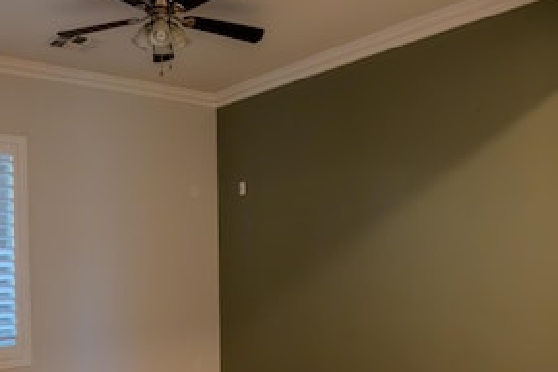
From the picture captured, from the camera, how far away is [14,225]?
3791mm

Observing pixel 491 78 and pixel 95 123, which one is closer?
pixel 491 78

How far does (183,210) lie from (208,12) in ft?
6.65

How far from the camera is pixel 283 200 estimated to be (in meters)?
4.49

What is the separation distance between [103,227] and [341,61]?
2285 mm

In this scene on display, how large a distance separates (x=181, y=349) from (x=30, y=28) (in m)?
2.90

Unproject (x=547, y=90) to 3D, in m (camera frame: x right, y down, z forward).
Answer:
(1.41, -0.49, 3.14)

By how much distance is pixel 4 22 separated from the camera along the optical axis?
10.7 feet

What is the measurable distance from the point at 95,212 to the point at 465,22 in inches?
117

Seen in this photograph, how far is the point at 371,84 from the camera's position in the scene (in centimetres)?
397

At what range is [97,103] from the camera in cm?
438

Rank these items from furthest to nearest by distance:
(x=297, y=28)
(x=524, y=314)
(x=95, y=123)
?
(x=95, y=123) → (x=297, y=28) → (x=524, y=314)

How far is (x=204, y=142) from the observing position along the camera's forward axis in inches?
201

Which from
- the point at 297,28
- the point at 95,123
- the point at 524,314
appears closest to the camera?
the point at 524,314

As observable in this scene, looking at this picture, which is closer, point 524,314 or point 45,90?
point 524,314

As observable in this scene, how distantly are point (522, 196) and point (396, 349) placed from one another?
1.26 metres

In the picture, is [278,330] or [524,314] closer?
[524,314]

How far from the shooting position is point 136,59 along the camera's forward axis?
13.3ft

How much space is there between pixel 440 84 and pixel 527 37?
0.53 m

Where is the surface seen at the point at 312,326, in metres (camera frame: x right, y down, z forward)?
(0.25, 1.12, 4.16)

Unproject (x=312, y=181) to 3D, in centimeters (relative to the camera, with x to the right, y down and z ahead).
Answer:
(24, -2, 428)

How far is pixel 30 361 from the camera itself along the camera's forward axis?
3.75 meters

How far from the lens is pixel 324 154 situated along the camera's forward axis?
421cm
